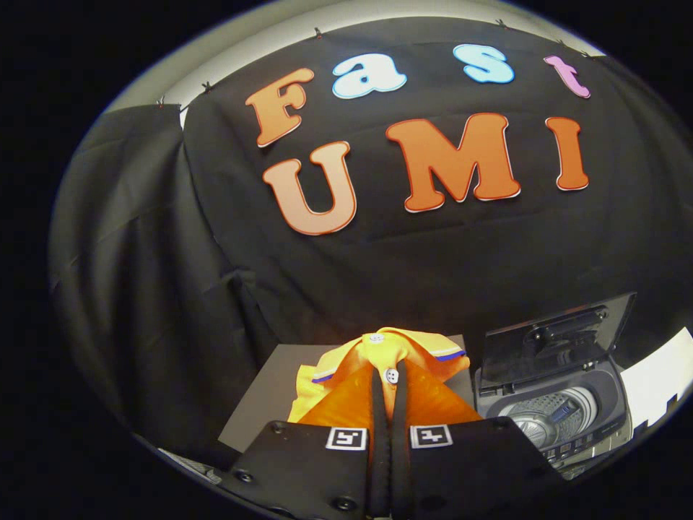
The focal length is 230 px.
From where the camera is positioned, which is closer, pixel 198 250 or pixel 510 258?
pixel 510 258

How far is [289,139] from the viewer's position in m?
0.645

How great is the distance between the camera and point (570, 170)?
437 mm

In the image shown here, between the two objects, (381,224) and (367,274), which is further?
(367,274)

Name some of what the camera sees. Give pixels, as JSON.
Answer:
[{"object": "small top-loading washing machine", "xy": [556, 419]}, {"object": "orange shirt", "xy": [377, 352]}]

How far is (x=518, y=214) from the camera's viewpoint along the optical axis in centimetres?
57.3

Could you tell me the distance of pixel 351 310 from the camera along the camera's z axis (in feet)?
2.911

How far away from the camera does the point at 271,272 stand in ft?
2.929

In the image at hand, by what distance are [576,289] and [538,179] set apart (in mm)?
592

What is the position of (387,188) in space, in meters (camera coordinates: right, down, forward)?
(0.113, -0.241, 0.648)

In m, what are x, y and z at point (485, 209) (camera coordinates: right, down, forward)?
(0.413, -0.183, 0.598)

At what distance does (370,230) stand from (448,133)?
41.9cm

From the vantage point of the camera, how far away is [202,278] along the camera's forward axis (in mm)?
768

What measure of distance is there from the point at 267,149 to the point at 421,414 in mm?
845

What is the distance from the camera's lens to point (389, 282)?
0.786 meters

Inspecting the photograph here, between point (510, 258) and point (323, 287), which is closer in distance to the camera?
point (510, 258)

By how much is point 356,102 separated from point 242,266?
2.585 ft

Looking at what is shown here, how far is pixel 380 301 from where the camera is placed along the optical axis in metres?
0.832
